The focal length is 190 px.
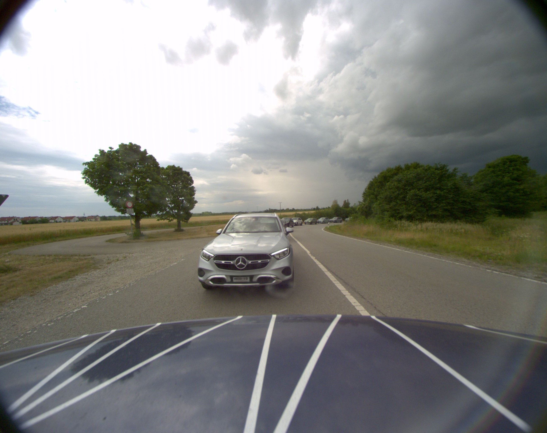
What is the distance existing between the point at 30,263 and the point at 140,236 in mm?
8998

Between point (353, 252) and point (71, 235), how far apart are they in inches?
1163

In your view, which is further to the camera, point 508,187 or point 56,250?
point 508,187

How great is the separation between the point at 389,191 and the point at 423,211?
3731mm

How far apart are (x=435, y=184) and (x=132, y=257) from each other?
24.0 m

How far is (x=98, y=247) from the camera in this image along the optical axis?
13105 millimetres

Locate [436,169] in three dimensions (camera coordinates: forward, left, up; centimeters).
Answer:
(1839, -1553, 471)

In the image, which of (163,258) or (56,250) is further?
(56,250)

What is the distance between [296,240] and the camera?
13248mm

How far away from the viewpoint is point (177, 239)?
14966 millimetres

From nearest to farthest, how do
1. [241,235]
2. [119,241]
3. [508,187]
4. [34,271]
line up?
[241,235]
[34,271]
[119,241]
[508,187]

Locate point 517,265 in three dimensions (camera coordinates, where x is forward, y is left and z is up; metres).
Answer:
(5.95, -7.51, -1.43)

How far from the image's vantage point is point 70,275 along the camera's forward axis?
6526 mm

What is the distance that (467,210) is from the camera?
17729 millimetres

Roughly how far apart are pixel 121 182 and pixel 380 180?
3173 centimetres

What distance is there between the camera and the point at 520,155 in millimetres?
31578

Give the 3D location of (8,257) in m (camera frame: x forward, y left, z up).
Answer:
(10.82, 15.01, -2.20)

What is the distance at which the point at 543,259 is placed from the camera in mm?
6099

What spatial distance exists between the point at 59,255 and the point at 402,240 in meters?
19.9

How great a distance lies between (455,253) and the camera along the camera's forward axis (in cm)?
789

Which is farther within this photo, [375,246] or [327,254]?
[375,246]

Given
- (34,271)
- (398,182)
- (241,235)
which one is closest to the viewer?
(241,235)

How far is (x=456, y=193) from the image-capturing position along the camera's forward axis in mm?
17366
